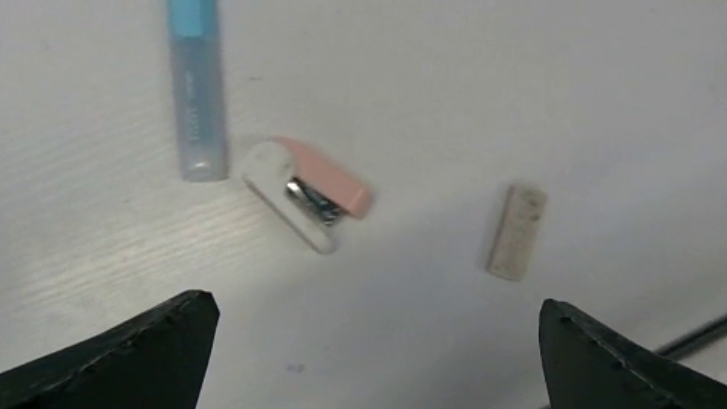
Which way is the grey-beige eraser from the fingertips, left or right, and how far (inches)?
3.1 inches right
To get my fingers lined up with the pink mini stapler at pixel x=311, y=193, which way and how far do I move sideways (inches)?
1.6 inches left
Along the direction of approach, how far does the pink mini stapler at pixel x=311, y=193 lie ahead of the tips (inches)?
Approximately 5.4 inches
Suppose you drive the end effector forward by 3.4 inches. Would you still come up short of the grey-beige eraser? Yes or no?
Yes
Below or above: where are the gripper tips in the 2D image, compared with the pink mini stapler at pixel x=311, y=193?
Below
